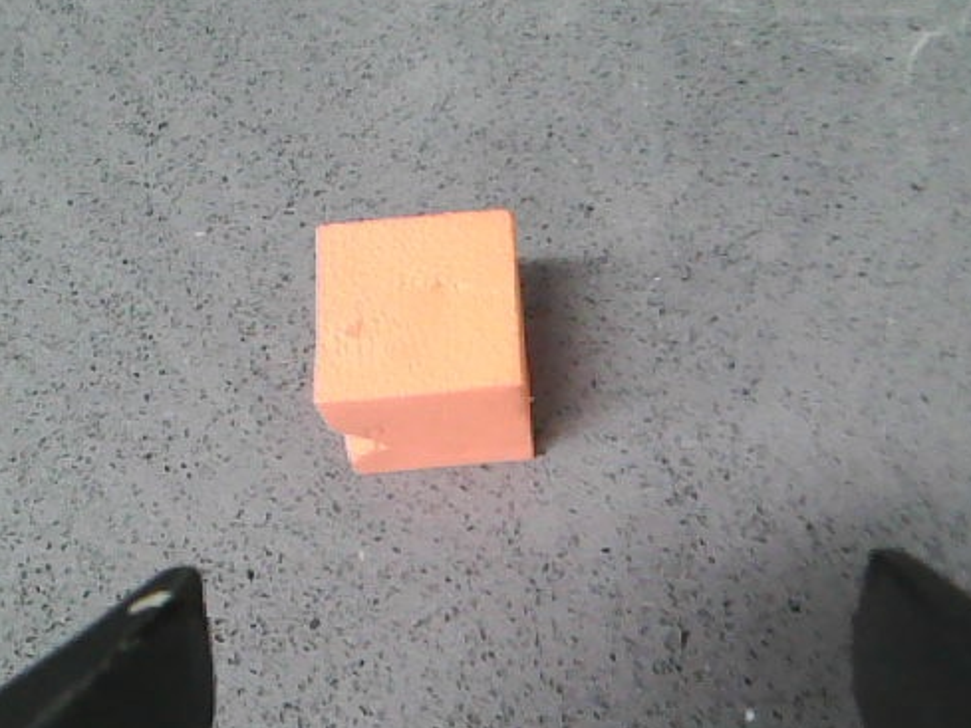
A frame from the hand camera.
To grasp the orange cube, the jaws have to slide left.
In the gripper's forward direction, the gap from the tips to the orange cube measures one hundred sixty-five millimetres.
